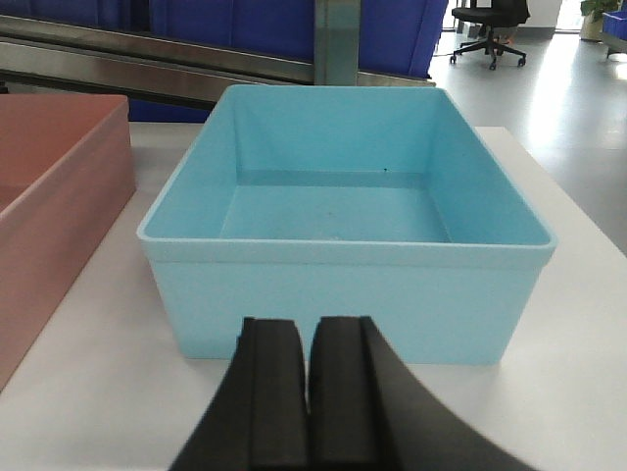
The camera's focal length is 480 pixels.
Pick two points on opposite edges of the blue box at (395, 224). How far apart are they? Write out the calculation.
Actual size ~ 23.9 cm
Opposite edges: (144, 218), (546, 228)
Size in pixels = sqrt((546 - 144)**2 + (228 - 218)**2) = 402 px
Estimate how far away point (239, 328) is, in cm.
32.0
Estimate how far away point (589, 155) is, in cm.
250.0
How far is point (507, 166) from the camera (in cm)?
59.2
